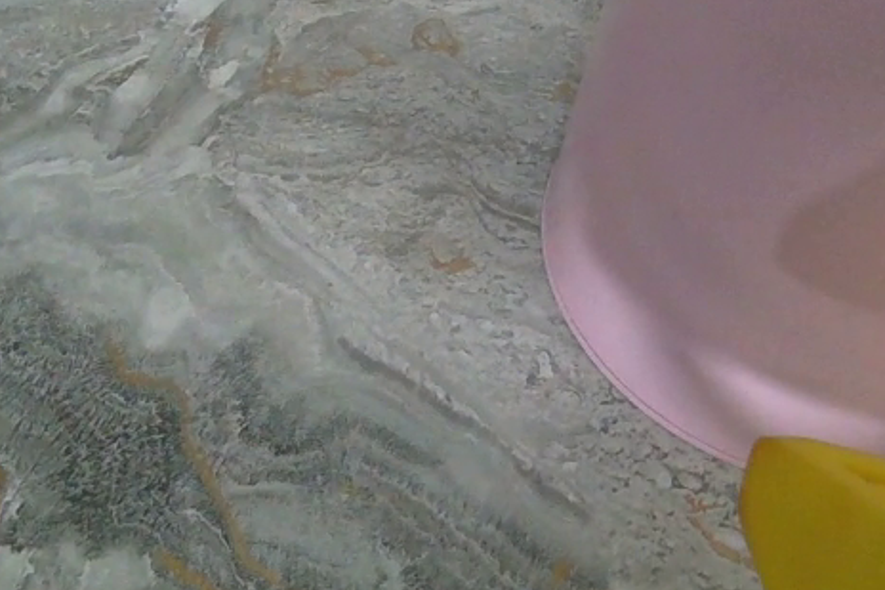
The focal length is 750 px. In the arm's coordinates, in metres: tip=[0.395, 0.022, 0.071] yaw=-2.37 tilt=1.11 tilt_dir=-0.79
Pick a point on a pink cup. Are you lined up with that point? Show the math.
Pink cup: pixel (781, 88)
Where the gripper would land if lowered straight down: (366, 578)
Error right in the image ≈ 0.051 m
Error up in the image ≈ 0.037 m
Image right, in the arm's axes = (cos(yaw), sin(yaw)) = (cos(-2.37), sin(-2.37)) = (-0.717, -0.697)
Image up, in the arm's axes = (-sin(yaw), cos(yaw)) = (0.697, -0.717)
Move = error right × image right + error up × image up = 0.051 × (-0.717, -0.697) + 0.037 × (0.697, -0.717) = (-0.011, -0.062) m
Goal = tip + move = (0.395, 0.022) + (-0.011, -0.062) = (0.384, -0.040) m
Length of the move = √((-0.011)² + (-0.062)²) = 0.063 m
Lined up (within 0.02 m)? 0.063 ≥ 0.02, so no
